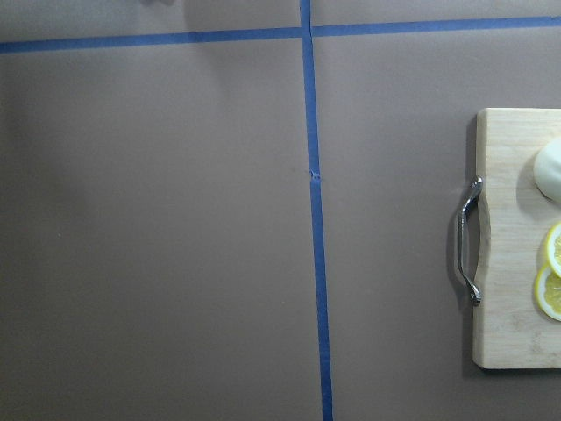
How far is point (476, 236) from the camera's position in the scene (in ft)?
1.257

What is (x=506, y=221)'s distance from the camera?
368 mm

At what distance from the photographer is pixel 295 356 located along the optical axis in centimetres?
38.5

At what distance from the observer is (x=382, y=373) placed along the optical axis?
386 mm

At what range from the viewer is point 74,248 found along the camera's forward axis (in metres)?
0.379

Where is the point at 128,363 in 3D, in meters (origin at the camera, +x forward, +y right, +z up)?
(0.382, -0.143, -0.141)

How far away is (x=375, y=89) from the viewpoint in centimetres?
38.0

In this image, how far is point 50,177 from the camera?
14.86 inches

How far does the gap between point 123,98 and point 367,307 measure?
0.983 feet

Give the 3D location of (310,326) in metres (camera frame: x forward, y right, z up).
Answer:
(0.384, 0.028, -0.107)

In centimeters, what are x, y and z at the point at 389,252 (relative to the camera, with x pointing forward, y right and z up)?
(38.4, 10.2, -3.7)

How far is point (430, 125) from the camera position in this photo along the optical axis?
38.2cm

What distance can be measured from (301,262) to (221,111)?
0.522ft

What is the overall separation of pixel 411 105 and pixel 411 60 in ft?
0.139

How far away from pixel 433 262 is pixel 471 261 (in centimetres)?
3.5

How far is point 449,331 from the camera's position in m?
0.386

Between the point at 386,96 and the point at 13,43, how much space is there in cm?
34.8

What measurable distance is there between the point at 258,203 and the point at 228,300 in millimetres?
95
